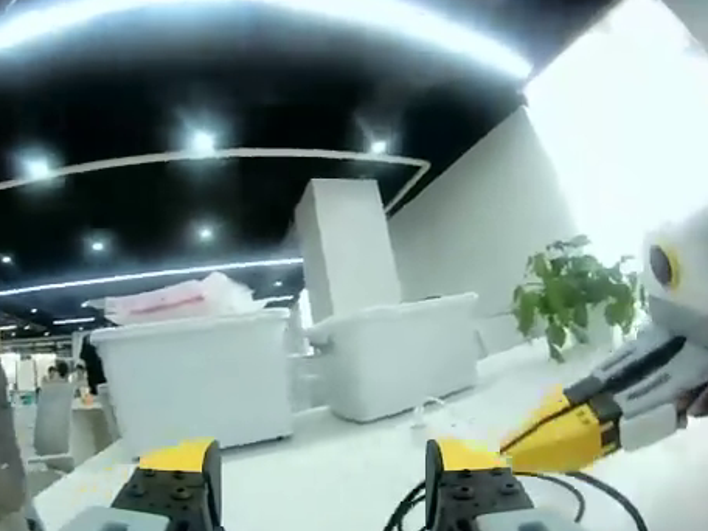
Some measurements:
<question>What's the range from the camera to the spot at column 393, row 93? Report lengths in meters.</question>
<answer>2.57 m</answer>
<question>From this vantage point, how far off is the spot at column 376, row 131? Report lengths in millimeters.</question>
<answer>3023 mm</answer>
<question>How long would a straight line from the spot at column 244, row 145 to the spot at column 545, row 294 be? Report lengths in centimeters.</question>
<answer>285 cm</answer>
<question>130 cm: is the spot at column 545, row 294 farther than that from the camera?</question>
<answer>no</answer>
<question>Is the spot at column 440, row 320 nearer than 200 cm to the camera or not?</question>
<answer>yes</answer>
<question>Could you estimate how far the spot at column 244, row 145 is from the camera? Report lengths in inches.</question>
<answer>112 in</answer>
